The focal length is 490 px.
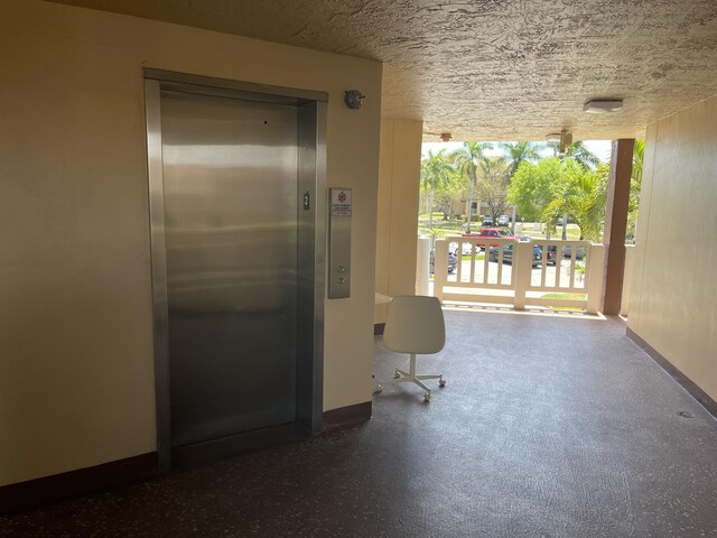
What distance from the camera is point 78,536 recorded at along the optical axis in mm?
2242

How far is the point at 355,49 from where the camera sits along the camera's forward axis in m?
2.91

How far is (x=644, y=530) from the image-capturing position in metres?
2.36

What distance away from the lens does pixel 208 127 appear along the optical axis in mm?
2850

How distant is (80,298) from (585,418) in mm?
3392

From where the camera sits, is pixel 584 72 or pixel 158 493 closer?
pixel 158 493

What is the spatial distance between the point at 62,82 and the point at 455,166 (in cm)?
2476

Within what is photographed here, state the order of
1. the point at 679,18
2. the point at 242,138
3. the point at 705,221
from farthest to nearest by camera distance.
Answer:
the point at 705,221, the point at 242,138, the point at 679,18

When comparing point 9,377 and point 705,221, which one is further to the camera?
point 705,221

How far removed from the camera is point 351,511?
8.11ft

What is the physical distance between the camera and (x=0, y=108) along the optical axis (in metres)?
2.20

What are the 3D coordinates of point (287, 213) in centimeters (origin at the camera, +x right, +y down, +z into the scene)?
(-46, -36, 317)

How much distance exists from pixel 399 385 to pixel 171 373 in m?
1.99

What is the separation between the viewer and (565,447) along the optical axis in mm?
3154

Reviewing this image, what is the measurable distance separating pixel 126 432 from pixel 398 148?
406 cm

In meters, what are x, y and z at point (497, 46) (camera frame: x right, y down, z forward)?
(0.78, -1.25, 2.76)

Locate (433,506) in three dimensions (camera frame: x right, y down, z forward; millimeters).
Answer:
(381, 1212, 2516)

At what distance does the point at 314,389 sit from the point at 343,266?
2.74 feet

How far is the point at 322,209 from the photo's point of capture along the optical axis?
308 centimetres

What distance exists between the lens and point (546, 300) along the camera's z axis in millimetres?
7324

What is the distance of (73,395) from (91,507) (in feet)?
1.84

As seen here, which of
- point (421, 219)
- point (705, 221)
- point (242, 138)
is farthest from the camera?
point (421, 219)

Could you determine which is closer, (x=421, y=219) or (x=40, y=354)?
(x=40, y=354)
